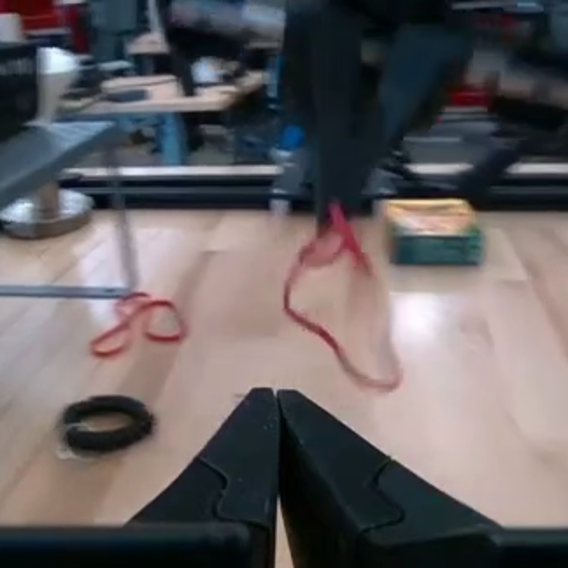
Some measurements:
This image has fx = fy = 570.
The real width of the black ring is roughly 51 mm.
